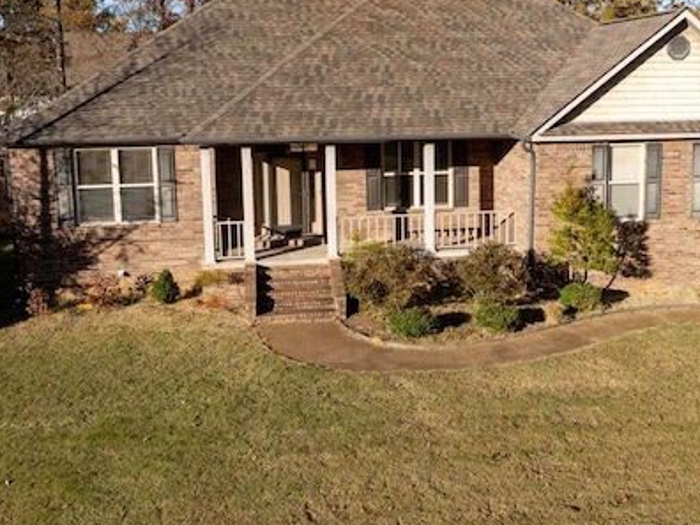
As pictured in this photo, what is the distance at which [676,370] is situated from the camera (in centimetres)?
1357

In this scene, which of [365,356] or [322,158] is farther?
[322,158]

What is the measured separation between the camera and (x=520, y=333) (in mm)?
15832

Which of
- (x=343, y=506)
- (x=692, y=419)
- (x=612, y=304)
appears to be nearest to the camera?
(x=343, y=506)

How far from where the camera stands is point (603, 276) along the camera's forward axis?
60.8 feet

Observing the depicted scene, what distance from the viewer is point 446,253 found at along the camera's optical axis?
18.7 meters

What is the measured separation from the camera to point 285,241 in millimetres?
20443

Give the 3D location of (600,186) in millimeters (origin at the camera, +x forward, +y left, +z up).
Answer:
(18358, -5674, 1720)

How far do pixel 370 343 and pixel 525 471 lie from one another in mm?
5586

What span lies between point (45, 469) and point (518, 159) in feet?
39.9

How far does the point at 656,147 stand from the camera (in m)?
18.2

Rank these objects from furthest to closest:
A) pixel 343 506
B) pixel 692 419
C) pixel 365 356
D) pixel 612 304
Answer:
pixel 612 304, pixel 365 356, pixel 692 419, pixel 343 506

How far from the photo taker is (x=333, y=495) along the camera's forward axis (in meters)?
9.89

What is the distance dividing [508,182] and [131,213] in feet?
28.5

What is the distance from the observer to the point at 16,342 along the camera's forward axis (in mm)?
16207

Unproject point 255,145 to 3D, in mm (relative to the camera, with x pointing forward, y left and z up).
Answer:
(18502, 2074, 2582)

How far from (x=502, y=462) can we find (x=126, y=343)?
8.08 metres

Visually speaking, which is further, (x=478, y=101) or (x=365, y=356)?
(x=478, y=101)

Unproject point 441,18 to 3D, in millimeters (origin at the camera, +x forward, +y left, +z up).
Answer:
(21730, -2416, 6501)

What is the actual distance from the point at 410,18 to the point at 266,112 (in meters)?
5.80

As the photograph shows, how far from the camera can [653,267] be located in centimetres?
1873

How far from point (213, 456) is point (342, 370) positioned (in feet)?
11.8

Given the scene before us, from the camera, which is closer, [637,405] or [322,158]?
[637,405]
